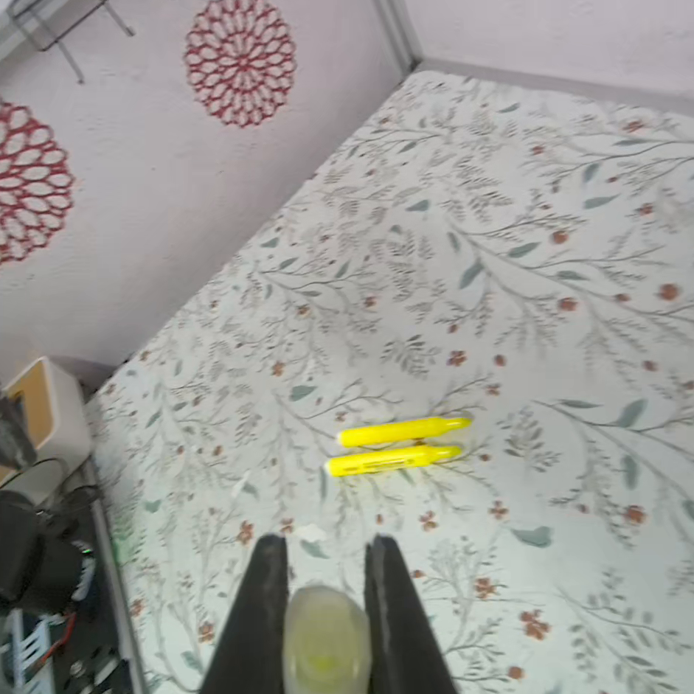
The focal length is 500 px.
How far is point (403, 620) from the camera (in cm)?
6.4
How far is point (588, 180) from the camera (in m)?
0.504
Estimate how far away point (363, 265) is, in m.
0.596
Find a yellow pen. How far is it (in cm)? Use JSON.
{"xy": [434, 426], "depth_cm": 42.4}
